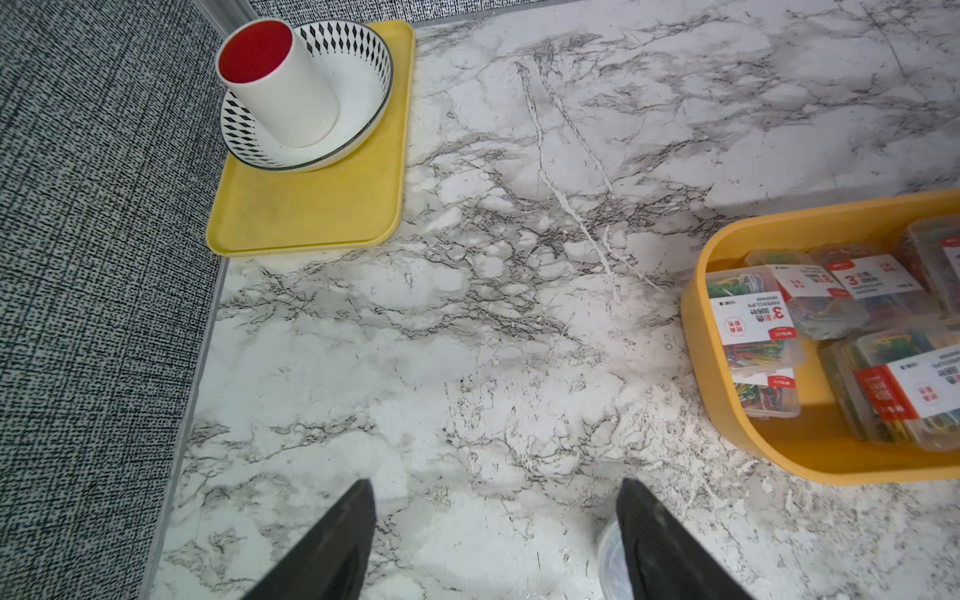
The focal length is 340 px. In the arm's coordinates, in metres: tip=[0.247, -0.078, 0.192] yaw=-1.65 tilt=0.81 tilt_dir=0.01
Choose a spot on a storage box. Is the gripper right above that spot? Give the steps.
Storage box: pixel (811, 444)
Spot straight below the gripper: (512, 455)
Error right in the picture ≈ 0.214 m
Error up in the picture ≈ 0.008 m
Picture right, in the arm's axes = (cos(yaw), sin(yaw)) = (cos(-1.65), sin(-1.65)) = (-0.079, -0.997)
Picture up, in the arm's axes = (-sin(yaw), cos(yaw)) = (0.997, -0.079)
Move = error right · picture right + error up · picture up = 0.214 · (-0.079, -0.997) + 0.008 · (0.997, -0.079) = (-0.009, -0.214) m
New position = tip + move = (0.247, -0.078) + (-0.009, -0.214) = (0.238, -0.292) m
Length of the move = √((-0.009)² + (-0.214)²) = 0.214 m
Lined up (within 0.02 m)? 0.214 ≥ 0.02, so no
